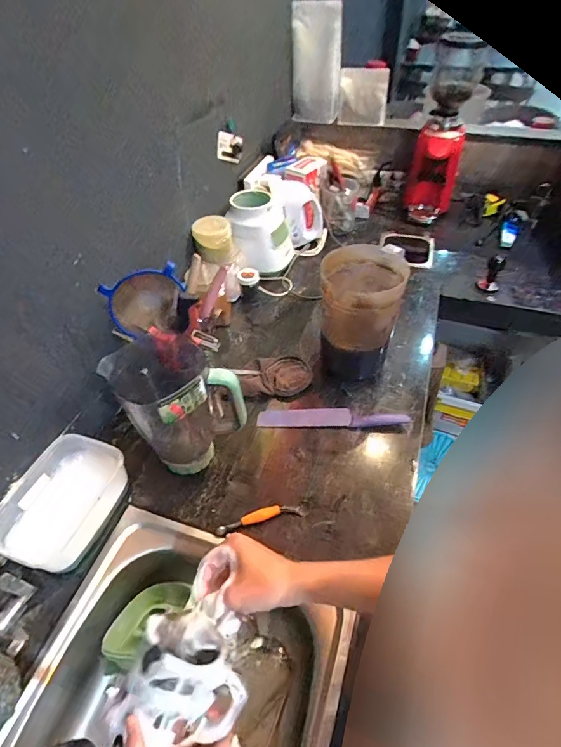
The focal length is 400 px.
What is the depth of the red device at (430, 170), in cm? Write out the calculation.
Edge pixels: (445, 118), (421, 224)
Real size ≈ 33.8 cm
Size in pixels = √((445 - 421)² + (224 - 118)²) = 109 px
Distance = focal length × real size / size in pixels = 400 × 33.8 / 109 = 124.0 cm
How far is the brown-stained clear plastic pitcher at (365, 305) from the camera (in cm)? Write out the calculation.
Edge pixels: (364, 243), (364, 381)
Real size ≈ 28.3 cm
Size in pixels = 381 - 243 = 138 px
Distance = focal length × real size / size in pixels = 400 × 28.3 / 138 = 82.0 cm
